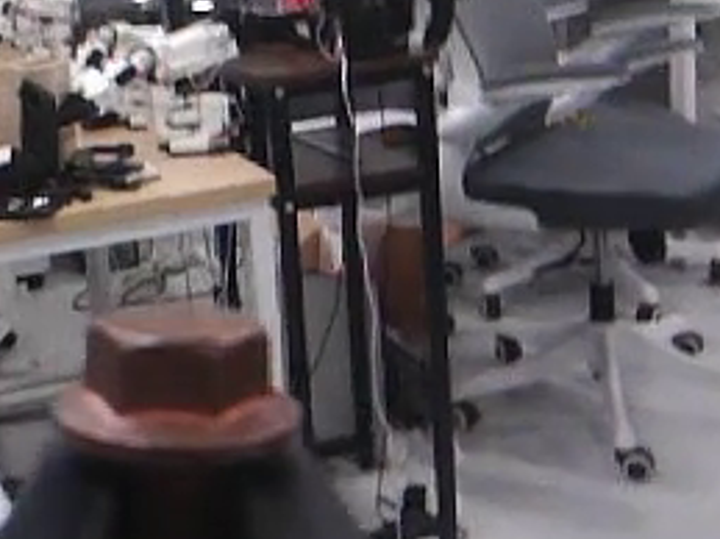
What distance is the point at (401,51) from the camera at?
a: 14.3 ft
b: 6.9 ft
b
The point at (476,340) — depth?
a: 10.3 ft
b: 6.9 ft
a
the depth at the point at (373,165)?
a: 13.2 ft
b: 7.2 ft
b
If you stretched a string from the point at (412,120) straight to the point at (476,340), how long would it be?
a: 3.3 ft
b: 6.7 ft
a
The point at (401,51) is how far from the point at (373,165)?
a: 1.1 ft
b: 0.4 ft
c: 0.6 ft
c
The point at (396,168) closer than the point at (51,6)?
a: No
b: Yes
b
